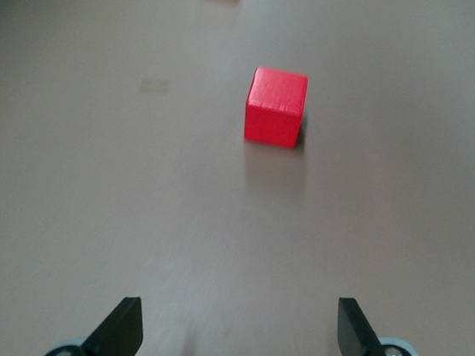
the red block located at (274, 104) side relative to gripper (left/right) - Right.
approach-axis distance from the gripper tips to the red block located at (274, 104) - 4.9 inches.
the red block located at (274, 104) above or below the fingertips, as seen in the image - Above.
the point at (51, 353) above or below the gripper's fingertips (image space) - Below.
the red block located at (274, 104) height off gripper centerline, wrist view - Up: 4.5 inches.
